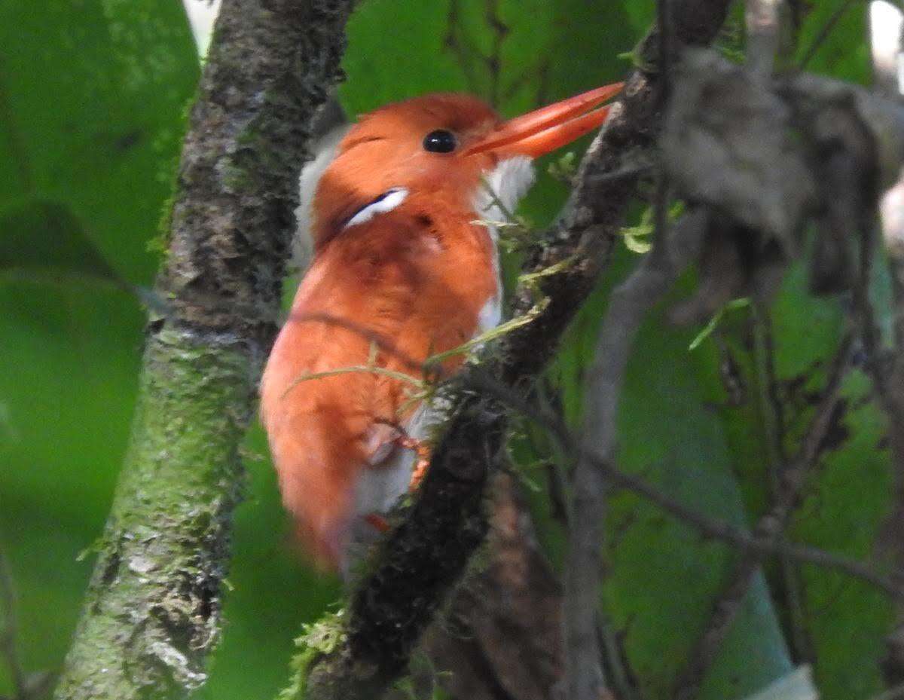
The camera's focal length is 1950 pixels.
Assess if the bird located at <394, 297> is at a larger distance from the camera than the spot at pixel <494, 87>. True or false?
false

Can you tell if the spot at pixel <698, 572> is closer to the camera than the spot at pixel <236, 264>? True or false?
false

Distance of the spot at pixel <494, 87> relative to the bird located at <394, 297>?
About 4.0 in.

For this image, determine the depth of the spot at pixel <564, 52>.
Approximately 17.9 in.

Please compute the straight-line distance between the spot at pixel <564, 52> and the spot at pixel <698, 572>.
Somewhere around 4.9 in.

